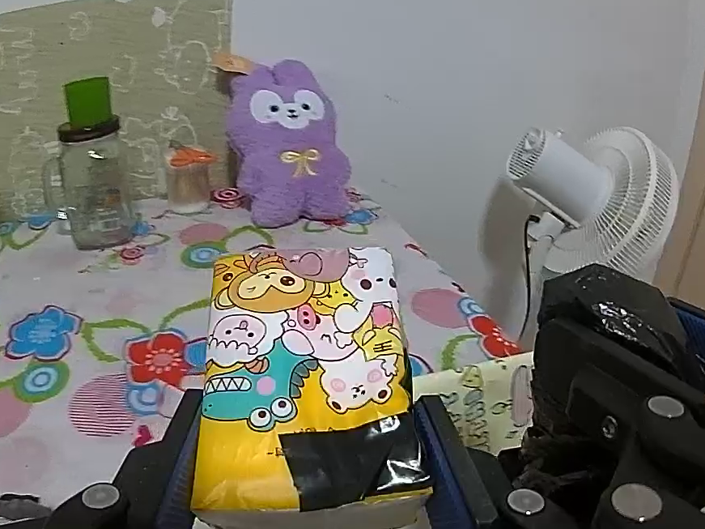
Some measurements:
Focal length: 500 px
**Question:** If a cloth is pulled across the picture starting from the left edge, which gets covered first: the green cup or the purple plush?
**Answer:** The green cup.

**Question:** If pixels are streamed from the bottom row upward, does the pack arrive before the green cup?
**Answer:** Yes.

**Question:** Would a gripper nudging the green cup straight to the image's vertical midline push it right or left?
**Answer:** Right.

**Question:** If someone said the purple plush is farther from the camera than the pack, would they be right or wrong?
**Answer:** Right.

